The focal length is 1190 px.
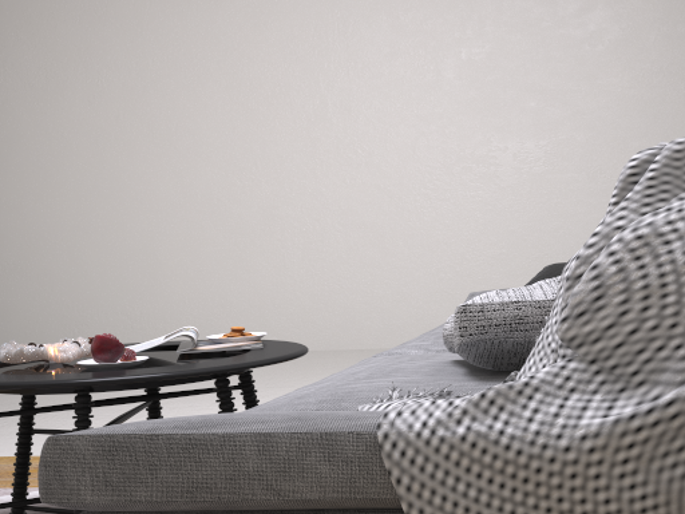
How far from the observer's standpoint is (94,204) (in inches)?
328

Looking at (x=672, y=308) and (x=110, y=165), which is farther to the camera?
(x=110, y=165)

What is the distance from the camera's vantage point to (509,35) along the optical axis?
7511 mm

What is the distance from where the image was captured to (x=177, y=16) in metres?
8.13

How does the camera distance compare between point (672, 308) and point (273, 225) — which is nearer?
point (672, 308)

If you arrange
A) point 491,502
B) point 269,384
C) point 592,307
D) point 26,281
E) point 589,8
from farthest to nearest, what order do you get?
point 26,281, point 589,8, point 269,384, point 592,307, point 491,502

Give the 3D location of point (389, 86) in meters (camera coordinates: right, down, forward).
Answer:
(0.31, -1.12, 7.74)

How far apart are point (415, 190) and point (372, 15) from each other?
3.90 feet

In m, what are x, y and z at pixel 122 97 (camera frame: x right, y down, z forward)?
(-1.50, -1.10, 8.25)

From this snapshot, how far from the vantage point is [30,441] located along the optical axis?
10.7 feet

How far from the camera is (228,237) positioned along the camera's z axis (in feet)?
26.5

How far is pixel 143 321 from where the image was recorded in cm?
825

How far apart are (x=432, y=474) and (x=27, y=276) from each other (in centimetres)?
752

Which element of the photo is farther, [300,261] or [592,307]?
[300,261]

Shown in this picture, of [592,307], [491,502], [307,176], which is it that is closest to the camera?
[491,502]

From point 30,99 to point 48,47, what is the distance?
15.2 inches

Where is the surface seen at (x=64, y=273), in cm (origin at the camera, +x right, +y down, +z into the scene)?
(-190, 11, 840)

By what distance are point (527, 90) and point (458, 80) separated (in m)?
0.46

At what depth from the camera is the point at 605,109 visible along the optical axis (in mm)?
7359

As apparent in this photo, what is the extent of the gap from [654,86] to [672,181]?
19.8ft

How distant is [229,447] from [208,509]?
0.26 feet

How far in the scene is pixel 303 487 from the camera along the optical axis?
4.45 ft

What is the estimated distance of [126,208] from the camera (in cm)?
826
